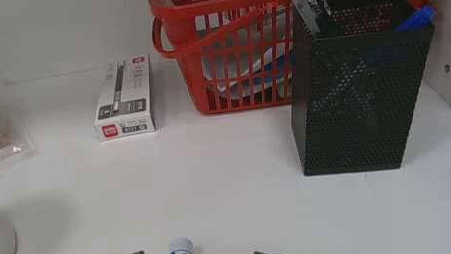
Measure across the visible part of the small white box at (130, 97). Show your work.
Actual size: about 5.8 cm
Opposite edges: (99, 100), (151, 96)
Apparent size = sqrt((151 - 99)^2 + (100 - 96)^2) = 52 px
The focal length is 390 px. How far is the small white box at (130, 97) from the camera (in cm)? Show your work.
Distance = focal length * actual size / apparent size = 390 * 5.8 / 52 = 43.5 cm
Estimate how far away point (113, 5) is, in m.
0.474
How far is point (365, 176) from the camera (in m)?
0.290
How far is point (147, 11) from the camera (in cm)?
47.9
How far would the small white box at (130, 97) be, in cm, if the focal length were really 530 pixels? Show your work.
Distance = focal length * actual size / apparent size = 530 * 5.8 / 52 = 59.1 cm
